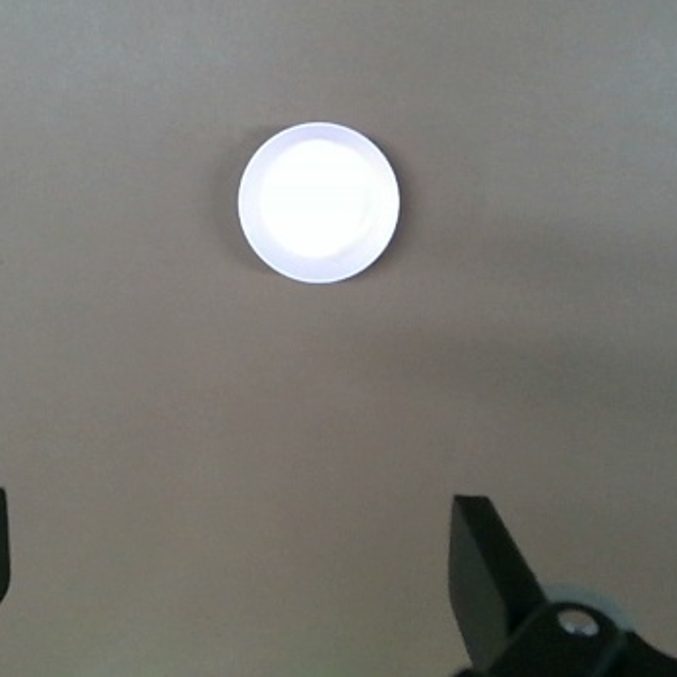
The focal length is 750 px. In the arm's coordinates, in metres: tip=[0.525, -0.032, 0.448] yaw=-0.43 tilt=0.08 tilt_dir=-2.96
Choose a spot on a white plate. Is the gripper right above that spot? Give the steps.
White plate: at (321, 200)
Going straight down, the gripper lands at: (301, 258)
Offset right in the image ≈ 0.015 m
Offset up in the image ≈ 0.046 m
Image right, in the arm's axes = (cos(yaw), sin(yaw)) = (cos(-0.43), sin(-0.43)) = (0.909, -0.417)
Image up, in the arm's axes = (-sin(yaw), cos(yaw)) = (0.417, 0.909)
Move = offset right × image right + offset up × image up = 0.015 × (0.909, -0.417) + 0.046 × (0.417, 0.909) = (0.033, 0.036) m
New position = tip + move = (0.525, -0.032) + (0.033, 0.036) = (0.558, 0.004) m
Length of the move = √(0.033² + 0.036²) = 0.049 m
Lined up (within 0.02 m)? 0.049 ≥ 0.02, so no
